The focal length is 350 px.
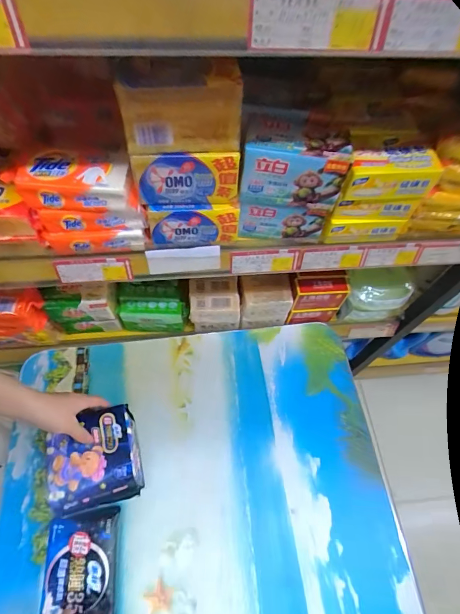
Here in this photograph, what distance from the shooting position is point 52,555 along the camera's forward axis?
476 millimetres

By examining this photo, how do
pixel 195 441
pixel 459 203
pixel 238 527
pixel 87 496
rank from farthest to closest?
1. pixel 195 441
2. pixel 238 527
3. pixel 87 496
4. pixel 459 203

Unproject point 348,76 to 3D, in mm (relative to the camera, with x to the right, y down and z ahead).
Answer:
(153, -298, 451)

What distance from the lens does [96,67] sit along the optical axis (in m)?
0.41

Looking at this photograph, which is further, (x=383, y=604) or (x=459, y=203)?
(x=383, y=604)

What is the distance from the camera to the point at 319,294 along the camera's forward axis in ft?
2.01

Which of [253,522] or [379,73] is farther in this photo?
[253,522]

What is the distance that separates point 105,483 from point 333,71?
0.61m

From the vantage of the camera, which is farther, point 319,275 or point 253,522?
point 319,275

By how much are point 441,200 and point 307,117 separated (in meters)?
0.19

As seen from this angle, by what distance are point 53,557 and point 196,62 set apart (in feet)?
2.00

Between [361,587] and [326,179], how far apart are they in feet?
1.82

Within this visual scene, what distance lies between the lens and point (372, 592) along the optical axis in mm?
494

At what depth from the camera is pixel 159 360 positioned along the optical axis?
64.0 centimetres

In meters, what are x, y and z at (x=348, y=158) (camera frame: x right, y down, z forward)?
(0.120, -0.150, 0.352)

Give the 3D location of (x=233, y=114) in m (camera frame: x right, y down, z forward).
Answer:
(0.003, -0.172, 0.312)

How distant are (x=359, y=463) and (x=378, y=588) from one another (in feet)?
0.53

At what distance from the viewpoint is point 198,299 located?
618 millimetres

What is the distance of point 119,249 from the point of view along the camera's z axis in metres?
0.44

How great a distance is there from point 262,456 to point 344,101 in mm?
523

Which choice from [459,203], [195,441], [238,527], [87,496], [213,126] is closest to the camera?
[213,126]

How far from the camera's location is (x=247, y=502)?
1.770 ft

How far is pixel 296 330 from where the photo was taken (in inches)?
26.99
